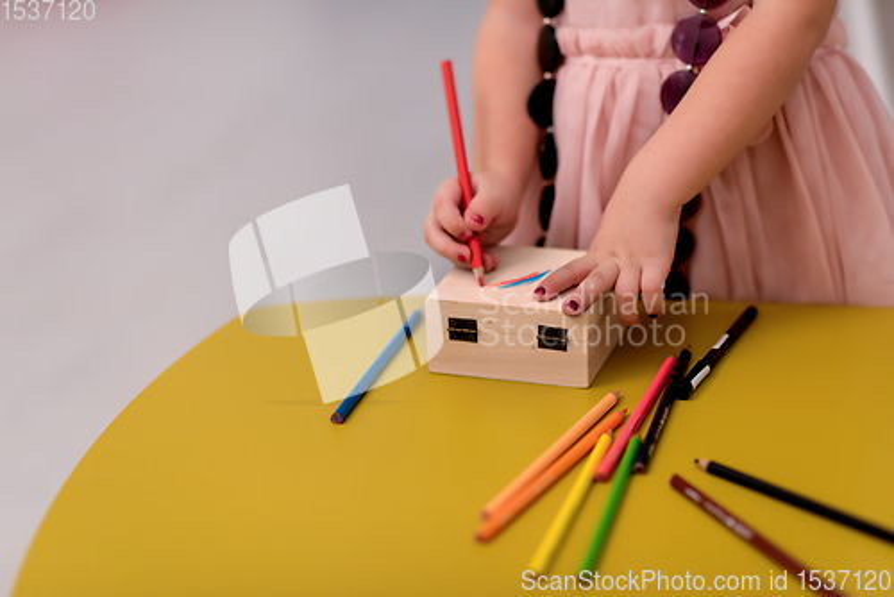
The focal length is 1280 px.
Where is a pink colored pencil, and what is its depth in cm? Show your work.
Pixel: (633, 422)
Edges: (598, 479), (673, 358)
Size in pixels = sqrt((673 - 598)^2 + (479 - 358)^2) = 142 px
Physical size ≈ 9.8 cm
Distance = focal length * physical size / size in pixels = 1280 * 9.8 / 142 = 88.3 cm
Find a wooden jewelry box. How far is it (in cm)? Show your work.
Pixel: (517, 324)
Edges: (426, 313), (619, 336)
Size in pixels = sqrt((619 - 426)^2 + (336 - 313)^2) = 194 px
Physical size ≈ 15.3 cm
Distance = focal length * physical size / size in pixels = 1280 * 15.3 / 194 = 100.9 cm
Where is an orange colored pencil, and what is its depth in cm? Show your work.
Pixel: (546, 479)
Edges: (476, 538), (624, 410)
Size in pixels = sqrt((624 - 476)^2 + (538 - 410)^2) = 196 px
Physical size ≈ 13.1 cm
Distance = focal length * physical size / size in pixels = 1280 * 13.1 / 196 = 85.6 cm
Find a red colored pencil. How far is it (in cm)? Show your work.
Pixel: (462, 163)
Edges: (446, 61), (481, 285)
Size in pixels = sqrt((481 - 446)^2 + (285 - 61)^2) = 227 px
Physical size ≈ 18.8 cm
Distance = focal length * physical size / size in pixels = 1280 * 18.8 / 227 = 106.0 cm
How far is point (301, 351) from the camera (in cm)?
108.6
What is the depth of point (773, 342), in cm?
103.8
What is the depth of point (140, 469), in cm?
93.1
